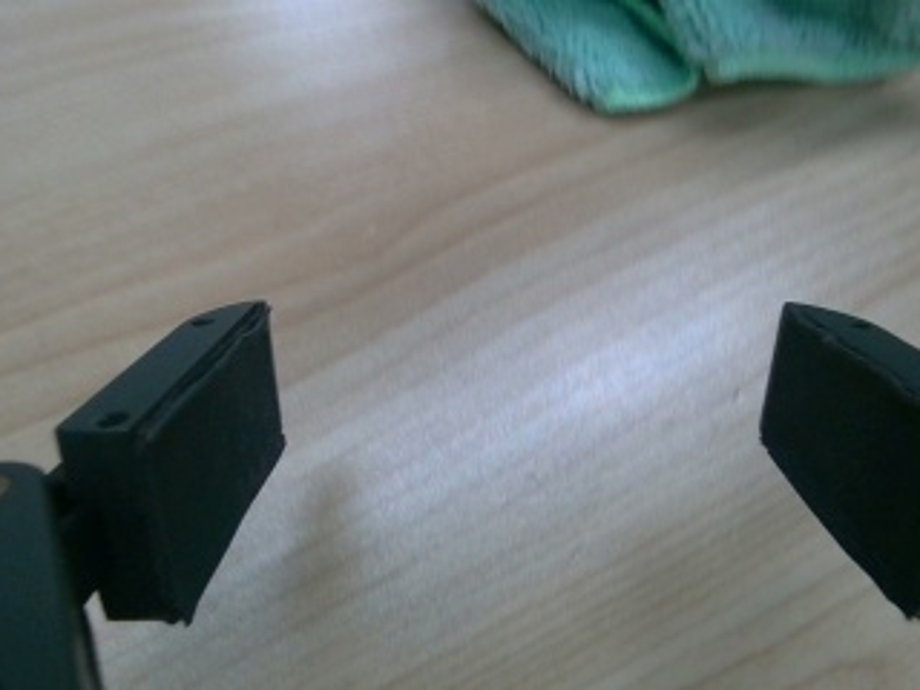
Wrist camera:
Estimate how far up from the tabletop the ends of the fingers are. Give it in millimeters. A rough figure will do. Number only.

24

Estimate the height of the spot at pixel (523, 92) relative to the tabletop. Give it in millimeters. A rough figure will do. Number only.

0

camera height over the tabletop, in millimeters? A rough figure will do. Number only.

123

